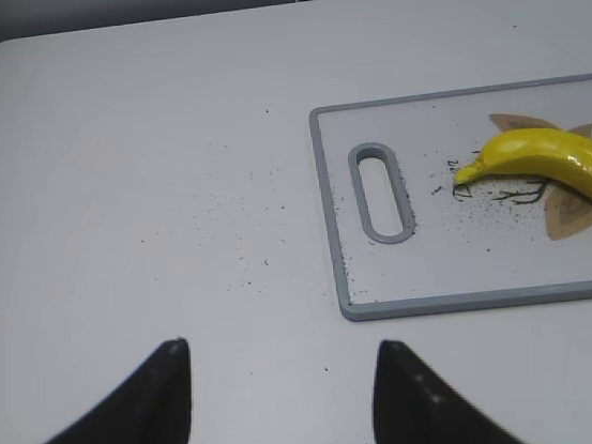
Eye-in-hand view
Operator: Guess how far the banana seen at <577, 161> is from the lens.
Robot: 39.4 centimetres
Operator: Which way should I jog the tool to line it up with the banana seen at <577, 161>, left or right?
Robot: right
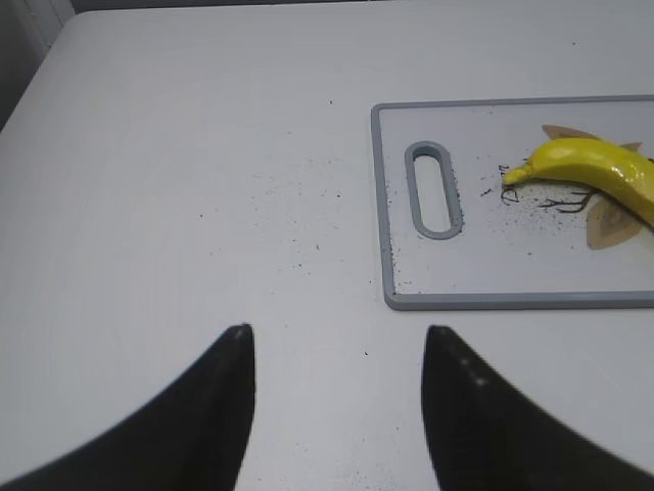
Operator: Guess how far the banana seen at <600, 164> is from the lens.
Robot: 40.1 centimetres
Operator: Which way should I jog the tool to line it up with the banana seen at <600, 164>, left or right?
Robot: right
